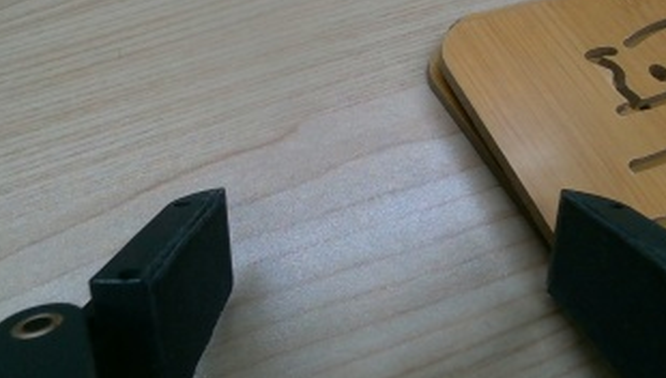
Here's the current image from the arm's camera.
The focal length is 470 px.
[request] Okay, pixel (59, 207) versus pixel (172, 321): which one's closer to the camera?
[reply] Pixel (172, 321) is in front.
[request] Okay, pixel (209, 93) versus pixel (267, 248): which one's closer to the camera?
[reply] Pixel (267, 248) is in front.
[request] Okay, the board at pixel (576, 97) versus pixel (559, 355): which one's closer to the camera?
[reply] Pixel (559, 355) is in front.
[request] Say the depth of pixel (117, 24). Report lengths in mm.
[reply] Maybe 149 millimeters.
